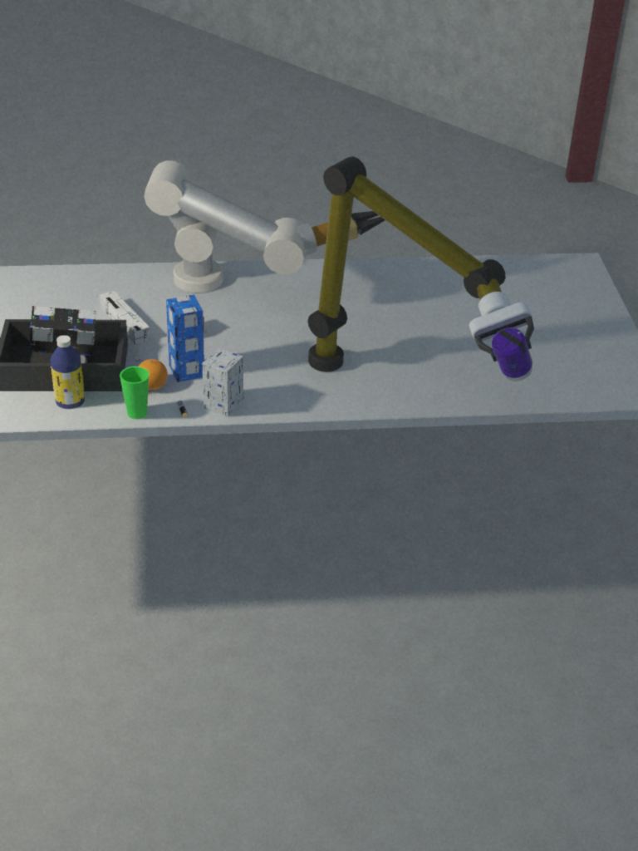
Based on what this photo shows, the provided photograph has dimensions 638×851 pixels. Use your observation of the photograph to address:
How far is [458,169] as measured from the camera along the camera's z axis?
549.6cm

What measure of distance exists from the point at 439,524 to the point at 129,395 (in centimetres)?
112.7

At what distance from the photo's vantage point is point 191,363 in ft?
10.439

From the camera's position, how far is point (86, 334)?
10.321 ft

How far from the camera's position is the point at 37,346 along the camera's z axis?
3.174 m

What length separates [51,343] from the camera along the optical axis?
3167mm

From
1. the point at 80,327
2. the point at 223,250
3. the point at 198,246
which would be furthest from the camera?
the point at 223,250

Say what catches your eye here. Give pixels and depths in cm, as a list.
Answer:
- box (125,312): 336.2 cm

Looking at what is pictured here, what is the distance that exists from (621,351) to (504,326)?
0.597m

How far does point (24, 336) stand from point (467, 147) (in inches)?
114.83

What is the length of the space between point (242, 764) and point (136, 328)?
3.615 ft

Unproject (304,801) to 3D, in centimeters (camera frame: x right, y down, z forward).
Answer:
(-3.3, 86.3, 300.8)

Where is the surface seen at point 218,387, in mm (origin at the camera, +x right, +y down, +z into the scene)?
(-234, -88, 3060)

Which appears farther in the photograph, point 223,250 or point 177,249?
point 223,250

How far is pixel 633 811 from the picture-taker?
3015mm

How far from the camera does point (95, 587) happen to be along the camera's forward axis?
3.519 m

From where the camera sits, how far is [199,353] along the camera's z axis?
3173mm
